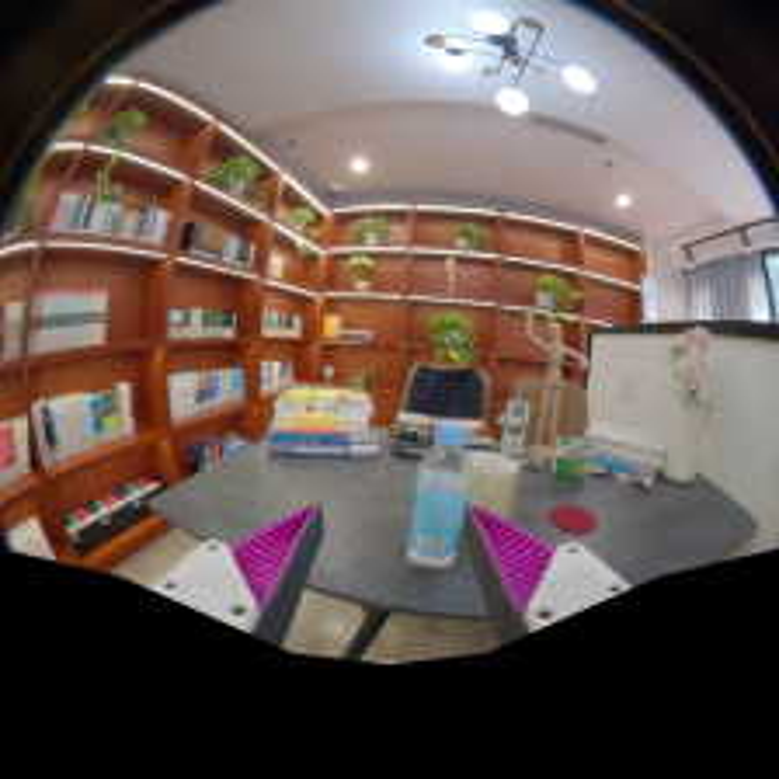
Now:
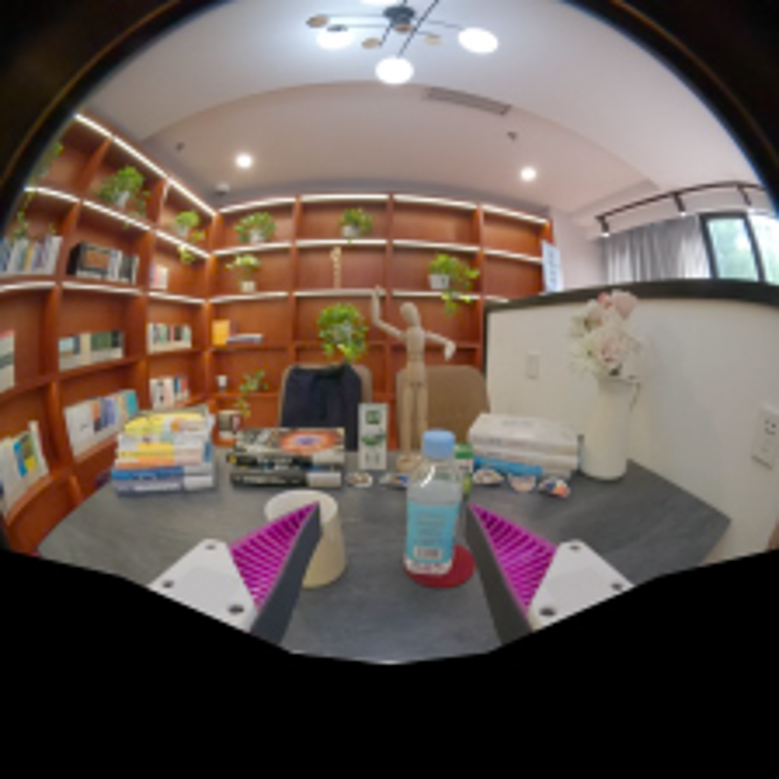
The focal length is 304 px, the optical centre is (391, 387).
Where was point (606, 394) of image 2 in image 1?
[687, 411]
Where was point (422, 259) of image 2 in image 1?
[530, 276]
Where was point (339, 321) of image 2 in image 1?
[450, 328]
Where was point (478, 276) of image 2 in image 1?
[580, 297]
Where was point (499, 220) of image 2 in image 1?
[598, 244]
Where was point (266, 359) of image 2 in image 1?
[375, 357]
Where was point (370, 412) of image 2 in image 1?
[516, 407]
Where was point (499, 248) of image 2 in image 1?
[598, 272]
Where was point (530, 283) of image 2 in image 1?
[626, 308]
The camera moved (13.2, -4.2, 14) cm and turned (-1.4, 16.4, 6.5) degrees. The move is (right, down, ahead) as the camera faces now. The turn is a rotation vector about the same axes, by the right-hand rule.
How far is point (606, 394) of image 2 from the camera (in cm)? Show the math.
Same point in image 1: (687, 411)
Lens distortion: too large to triangulate
Estimated depth ≈ 48.1 cm
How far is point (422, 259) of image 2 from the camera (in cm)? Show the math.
Same point in image 1: (530, 276)
Lens distortion: too large to triangulate
Estimated depth ≈ 253.9 cm
